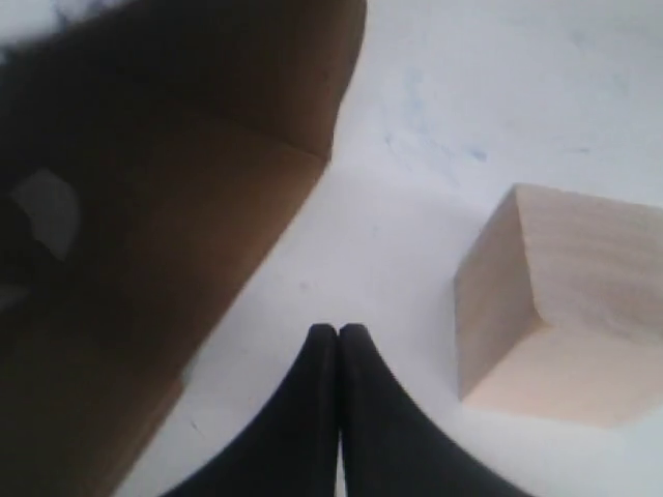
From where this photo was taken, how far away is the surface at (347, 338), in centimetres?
10.6 cm
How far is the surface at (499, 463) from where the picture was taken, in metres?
0.171 m
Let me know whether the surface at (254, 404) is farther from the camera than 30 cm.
nope
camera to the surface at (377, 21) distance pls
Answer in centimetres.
36.7 cm
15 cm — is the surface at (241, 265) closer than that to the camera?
nope
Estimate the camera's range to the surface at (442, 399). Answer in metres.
0.183 m
